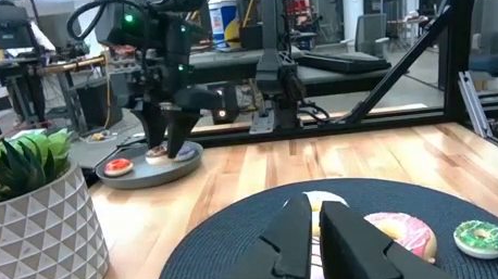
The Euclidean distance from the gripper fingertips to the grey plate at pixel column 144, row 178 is 44.1 cm.
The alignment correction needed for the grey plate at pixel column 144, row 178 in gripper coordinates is 21.2 cm to the left and 15.2 cm down.
